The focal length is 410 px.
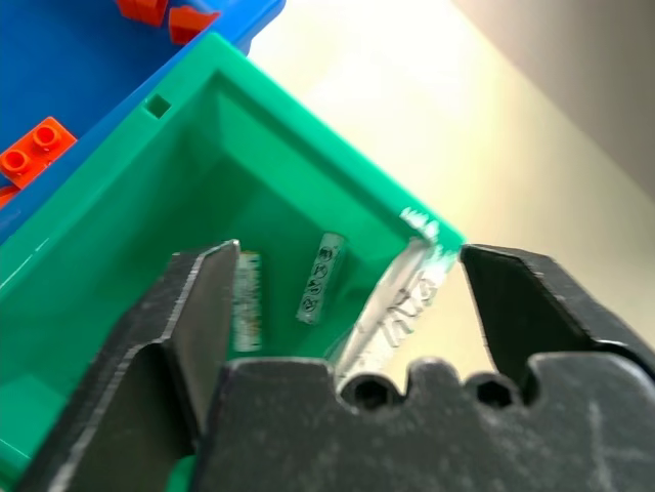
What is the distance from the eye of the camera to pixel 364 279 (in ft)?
0.677

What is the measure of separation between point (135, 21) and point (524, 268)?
0.210m

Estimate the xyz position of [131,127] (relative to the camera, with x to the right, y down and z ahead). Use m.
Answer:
(-0.061, -0.037, 0.127)

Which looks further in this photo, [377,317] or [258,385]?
[377,317]

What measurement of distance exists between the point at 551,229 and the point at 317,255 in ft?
0.465

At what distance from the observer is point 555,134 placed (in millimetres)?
247

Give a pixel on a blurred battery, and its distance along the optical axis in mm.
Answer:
[322, 278], 208 mm

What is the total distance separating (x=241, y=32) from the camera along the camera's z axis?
151 mm

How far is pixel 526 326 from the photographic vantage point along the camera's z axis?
0.075 m

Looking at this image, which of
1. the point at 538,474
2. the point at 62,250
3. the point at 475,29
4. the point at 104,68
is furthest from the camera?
the point at 475,29

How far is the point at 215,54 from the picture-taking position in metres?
0.129

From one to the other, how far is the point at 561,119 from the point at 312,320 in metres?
0.197

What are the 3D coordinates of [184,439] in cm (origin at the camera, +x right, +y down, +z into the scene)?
(-2.4, 3.3, 6.8)

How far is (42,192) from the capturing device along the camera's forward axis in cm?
12.9

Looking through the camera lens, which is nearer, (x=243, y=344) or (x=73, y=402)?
(x=73, y=402)

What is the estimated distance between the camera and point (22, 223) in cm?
12.6

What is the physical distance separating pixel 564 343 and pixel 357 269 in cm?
14.4

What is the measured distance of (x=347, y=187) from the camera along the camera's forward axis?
0.144 meters
